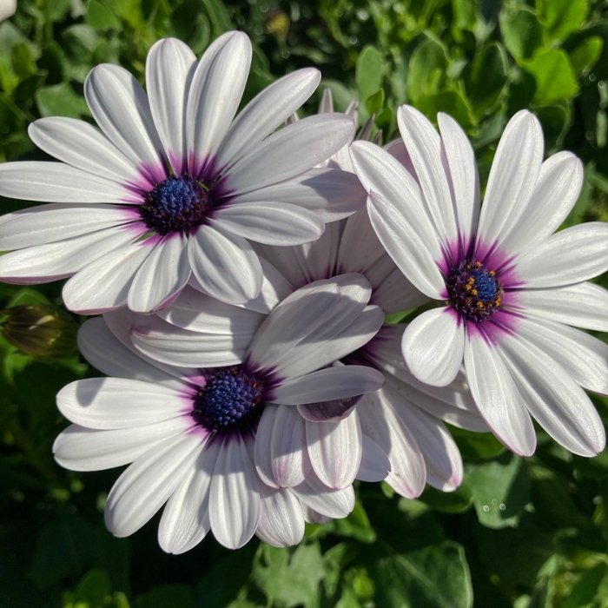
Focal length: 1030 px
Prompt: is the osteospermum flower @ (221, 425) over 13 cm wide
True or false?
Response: false

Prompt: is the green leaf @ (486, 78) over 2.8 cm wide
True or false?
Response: false

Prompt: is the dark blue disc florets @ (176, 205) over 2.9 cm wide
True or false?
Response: false

